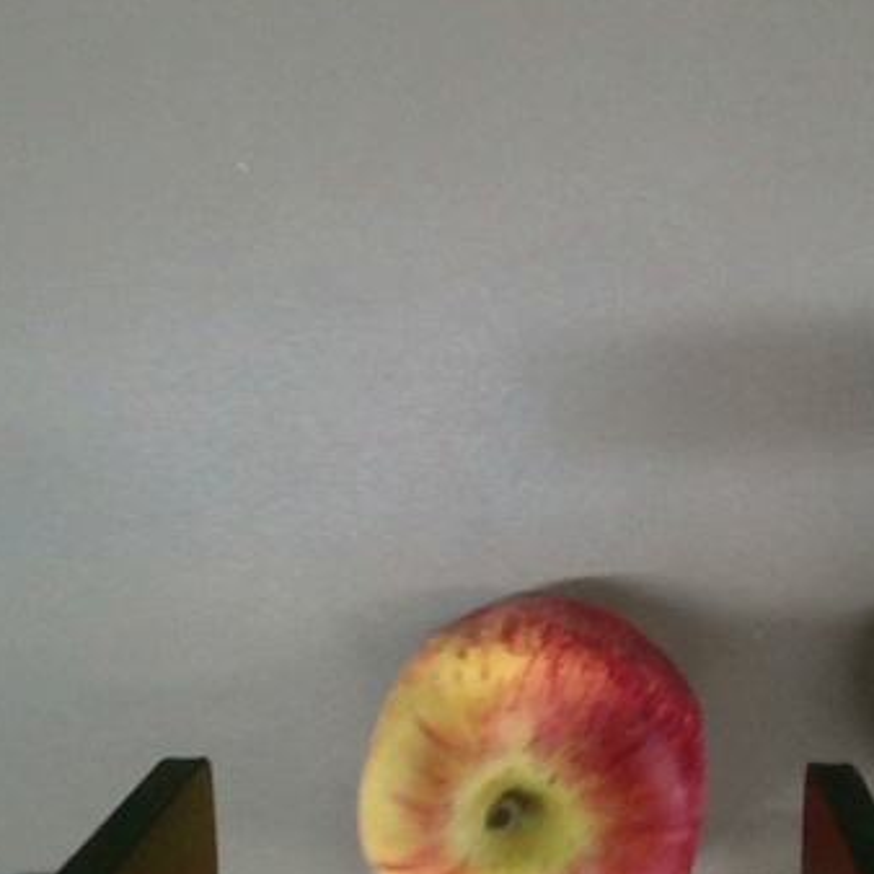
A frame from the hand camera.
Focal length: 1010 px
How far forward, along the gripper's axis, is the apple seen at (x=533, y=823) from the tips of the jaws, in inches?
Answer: 0.9
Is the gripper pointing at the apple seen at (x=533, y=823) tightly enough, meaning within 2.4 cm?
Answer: yes
